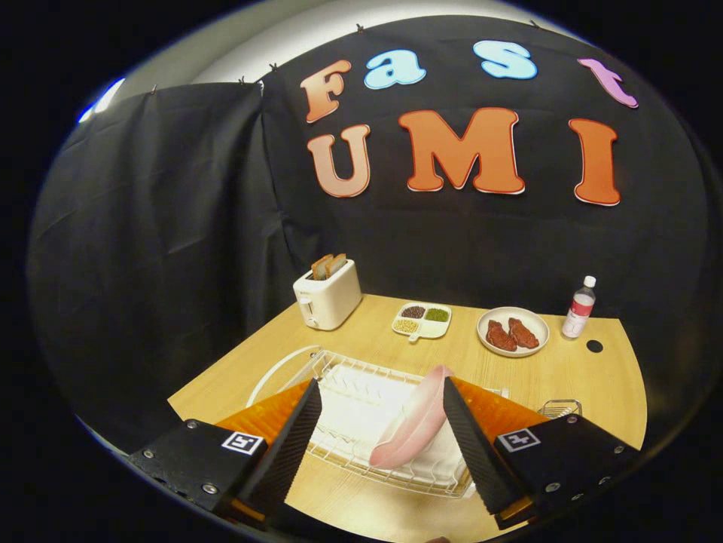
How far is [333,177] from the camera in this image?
0.898 meters

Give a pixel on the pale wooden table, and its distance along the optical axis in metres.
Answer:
[569, 377], 0.343 metres

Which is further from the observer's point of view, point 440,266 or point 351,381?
point 440,266

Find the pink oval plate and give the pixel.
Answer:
(413, 424)

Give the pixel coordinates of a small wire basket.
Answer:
(560, 408)

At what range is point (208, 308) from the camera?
3.050 feet

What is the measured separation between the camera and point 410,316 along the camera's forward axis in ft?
2.311

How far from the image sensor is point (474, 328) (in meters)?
0.610

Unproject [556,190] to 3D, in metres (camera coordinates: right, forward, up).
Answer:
(0.526, 0.484, 0.267)

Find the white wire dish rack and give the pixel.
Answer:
(351,392)

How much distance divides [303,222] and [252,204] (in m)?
0.263

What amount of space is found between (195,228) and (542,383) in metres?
1.272

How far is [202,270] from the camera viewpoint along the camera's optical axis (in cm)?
89.2

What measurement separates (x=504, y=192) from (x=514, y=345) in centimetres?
47.7

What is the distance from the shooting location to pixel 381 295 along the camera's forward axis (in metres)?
1.014

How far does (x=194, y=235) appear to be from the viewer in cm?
84.8

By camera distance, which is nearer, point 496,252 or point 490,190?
point 490,190

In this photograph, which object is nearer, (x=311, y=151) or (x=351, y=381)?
(x=351, y=381)

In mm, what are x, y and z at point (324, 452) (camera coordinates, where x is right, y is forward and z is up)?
(-77, 325, -370)

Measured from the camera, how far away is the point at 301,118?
33.38 inches

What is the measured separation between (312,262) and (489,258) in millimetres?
775
